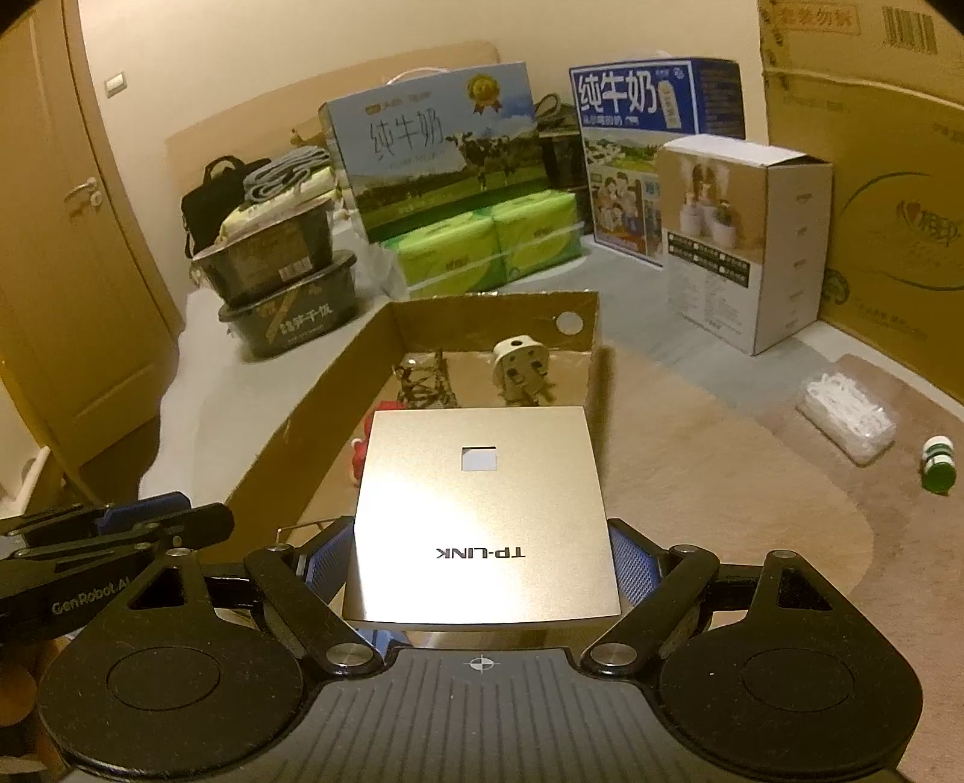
**What's the minimum gripper opening that fits around the gold router? (in centimeters) Format: JSON**
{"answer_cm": 7.5}

**What's the camera's distance to the gold router? (in centimeters) Format: JSON**
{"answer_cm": 13.3}

